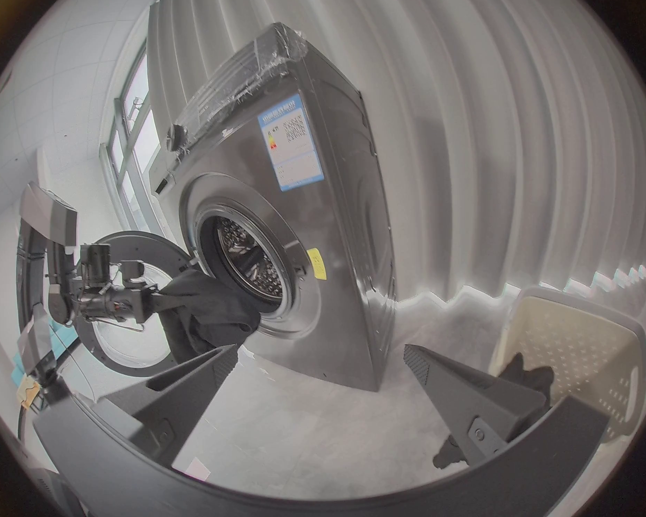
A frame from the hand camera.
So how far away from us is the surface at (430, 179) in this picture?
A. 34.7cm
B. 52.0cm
B
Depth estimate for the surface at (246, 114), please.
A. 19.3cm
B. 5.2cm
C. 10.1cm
A
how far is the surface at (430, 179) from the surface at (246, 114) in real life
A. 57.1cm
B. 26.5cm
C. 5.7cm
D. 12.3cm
A
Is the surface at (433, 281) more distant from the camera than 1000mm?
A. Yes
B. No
B
